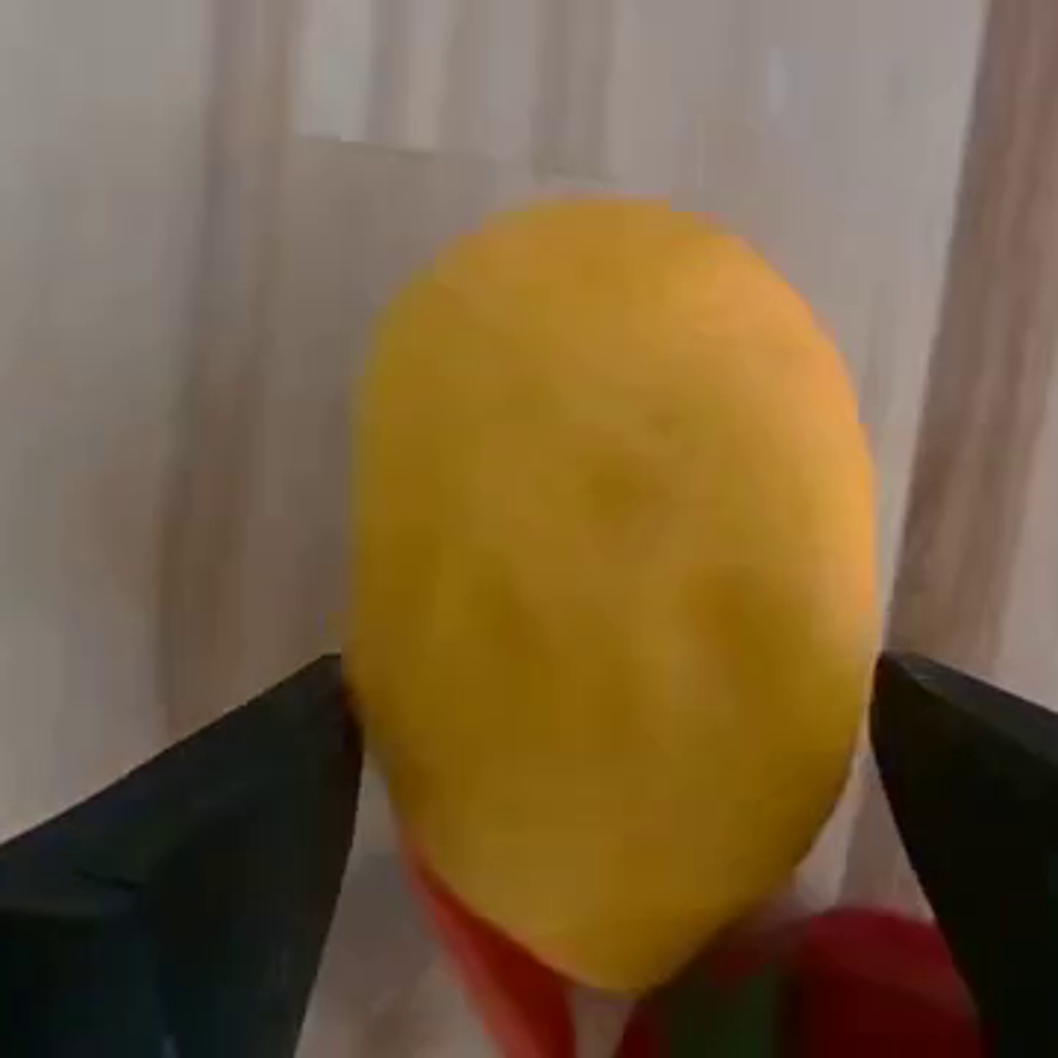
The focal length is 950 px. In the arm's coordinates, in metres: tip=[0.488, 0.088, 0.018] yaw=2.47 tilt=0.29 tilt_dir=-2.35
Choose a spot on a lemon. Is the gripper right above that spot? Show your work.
Lemon: pixel (612, 574)
Going straight down, the gripper lands at: (639, 690)
Offset right in the picture ≈ -0.006 m
Offset up in the picture ≈ 0.016 m
Picture right, in the arm's axes = (cos(yaw), sin(yaw)) = (cos(2.47), sin(2.47)) = (-0.783, 0.622)
Picture up, in the arm's axes = (-sin(yaw), cos(yaw)) = (-0.622, -0.783)
Move = offset right × picture right + offset up × picture up = -0.006 × (-0.783, 0.622) + 0.016 × (-0.622, -0.783) = (-0.005, -0.016) m
Goal = tip + move = (0.488, 0.088) + (-0.005, -0.016) = (0.483, 0.072) m
Distance to move = √((-0.005)² + (-0.016)²) = 0.017 m
Lined up (within 0.02 m)? 0.017 < 0.02, so yes
